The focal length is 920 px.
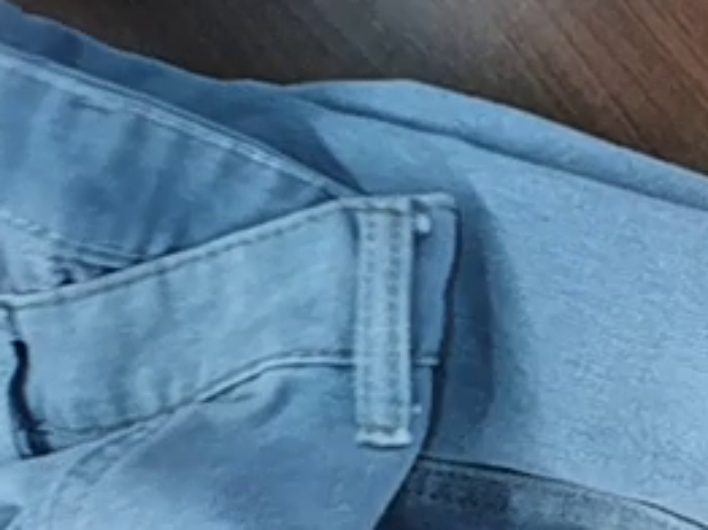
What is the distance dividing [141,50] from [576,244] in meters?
0.190

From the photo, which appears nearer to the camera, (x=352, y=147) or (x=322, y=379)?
(x=322, y=379)

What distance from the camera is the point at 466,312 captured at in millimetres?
224

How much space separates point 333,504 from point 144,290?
0.074 m

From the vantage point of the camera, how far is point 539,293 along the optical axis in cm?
21.8

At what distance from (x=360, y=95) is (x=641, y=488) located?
0.430 ft

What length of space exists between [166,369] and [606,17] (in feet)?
0.546

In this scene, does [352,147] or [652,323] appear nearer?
[652,323]

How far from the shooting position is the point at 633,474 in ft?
0.686

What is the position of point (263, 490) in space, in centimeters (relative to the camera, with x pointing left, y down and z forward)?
(2.0, 5.0, 19.9)

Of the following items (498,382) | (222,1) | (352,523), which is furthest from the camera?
(222,1)

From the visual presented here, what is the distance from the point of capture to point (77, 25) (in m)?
0.343

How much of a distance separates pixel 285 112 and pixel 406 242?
60 mm

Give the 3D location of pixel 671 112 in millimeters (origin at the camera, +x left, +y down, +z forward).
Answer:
(-95, -44, 259)

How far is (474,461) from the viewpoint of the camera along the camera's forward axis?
221mm

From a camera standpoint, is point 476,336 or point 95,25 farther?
point 95,25

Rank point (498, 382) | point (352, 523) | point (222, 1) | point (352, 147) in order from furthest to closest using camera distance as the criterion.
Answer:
point (222, 1) > point (352, 147) > point (498, 382) > point (352, 523)

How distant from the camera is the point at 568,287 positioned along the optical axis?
21.5cm

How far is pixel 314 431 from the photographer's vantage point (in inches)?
8.34

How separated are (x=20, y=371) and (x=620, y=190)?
0.174 m

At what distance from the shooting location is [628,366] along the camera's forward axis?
0.207 m

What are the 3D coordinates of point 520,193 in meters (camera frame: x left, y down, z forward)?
(-0.041, -0.017, 0.224)

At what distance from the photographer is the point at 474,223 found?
0.228 meters
